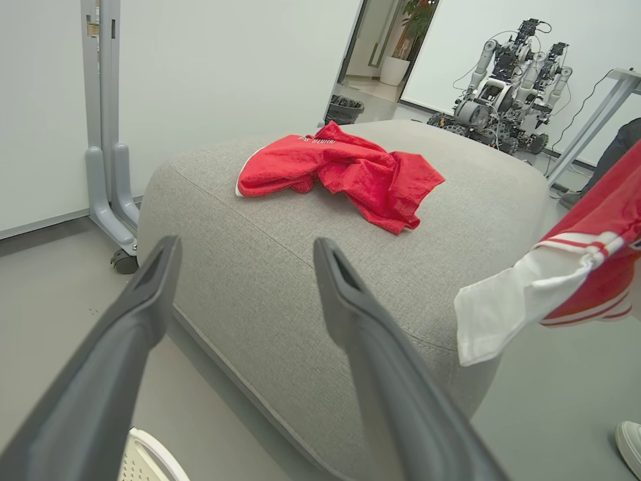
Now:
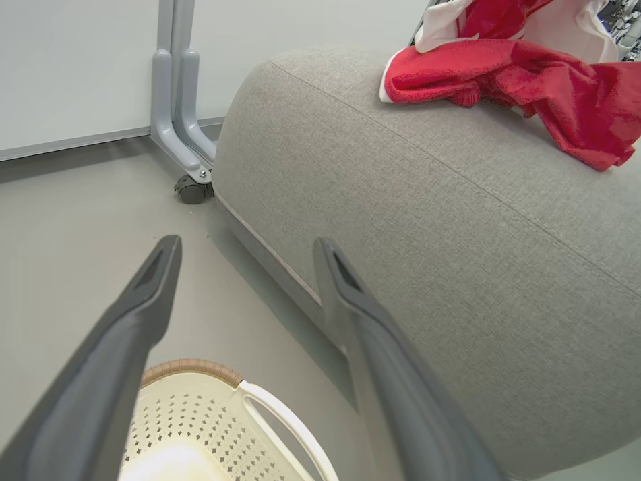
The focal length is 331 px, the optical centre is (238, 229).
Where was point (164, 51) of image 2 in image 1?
[96, 148]
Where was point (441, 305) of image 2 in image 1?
[287, 349]
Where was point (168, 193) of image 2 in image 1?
[107, 265]
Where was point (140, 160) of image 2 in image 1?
[87, 236]
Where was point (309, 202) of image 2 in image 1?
[197, 273]
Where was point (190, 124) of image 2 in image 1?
[126, 202]
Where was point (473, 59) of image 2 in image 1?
[295, 164]
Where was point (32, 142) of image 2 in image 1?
out of view
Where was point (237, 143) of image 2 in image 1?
[147, 226]
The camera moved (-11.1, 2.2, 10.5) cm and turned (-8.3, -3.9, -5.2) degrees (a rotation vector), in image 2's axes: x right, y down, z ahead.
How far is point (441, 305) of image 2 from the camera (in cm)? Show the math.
Match in image 1: (287, 349)
Lens distortion: small
Corrected for the turn = (287, 349) rotated by (8.3, 3.9, 5.2) degrees = (299, 303)
Parallax in x = 299 - 441 = -142 px
Pixels from centre = 299 - 238 = 61 px
Depth = (focal length * move right - pixels from centre * move ahead) / parallax = (331 * (-11.1) - 61 * 10.5) / (-142) = (-3674.1 - 640.5) / (-142) = -4314.6 / (-142) = 30.4 cm
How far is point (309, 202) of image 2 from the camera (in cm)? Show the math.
Match in image 1: (197, 273)
Lens distortion: small
Corrected for the turn = (197, 273) rotated by (8.3, 3.9, 5.2) degrees = (218, 222)
Parallax in x = 218 - 309 = -91 px
Pixels from centre = 218 - 238 = -20 px
Depth = (focal length * move right - pixels from centre * move ahead) / parallax = (331 * (-11.1) - (-20) * 10.5) / (-91) = (-3674.1 - (-210)) / (-91) = -3464.1 / (-91) = 38.1 cm
